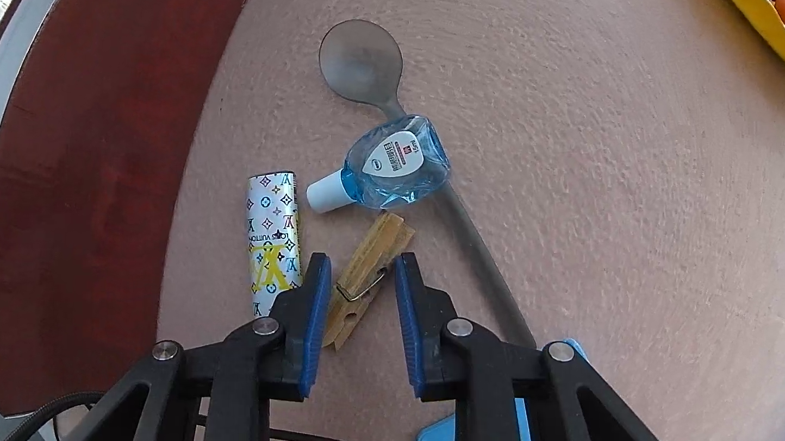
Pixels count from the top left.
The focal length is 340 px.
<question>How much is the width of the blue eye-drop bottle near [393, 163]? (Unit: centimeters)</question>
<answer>Approximately 2.7 centimeters.</answer>
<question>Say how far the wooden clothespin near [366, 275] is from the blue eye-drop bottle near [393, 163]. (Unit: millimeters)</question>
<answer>Just about 43 millimeters.</answer>
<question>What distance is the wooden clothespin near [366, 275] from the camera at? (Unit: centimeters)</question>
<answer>Estimated at 12.3 centimeters.</answer>
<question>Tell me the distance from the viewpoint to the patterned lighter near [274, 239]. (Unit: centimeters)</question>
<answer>Maybe 13.1 centimeters.</answer>
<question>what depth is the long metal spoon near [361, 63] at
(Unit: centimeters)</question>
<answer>Maybe 14.2 centimeters.</answer>
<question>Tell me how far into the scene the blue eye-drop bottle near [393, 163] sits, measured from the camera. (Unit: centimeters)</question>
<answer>About 11.6 centimeters.</answer>
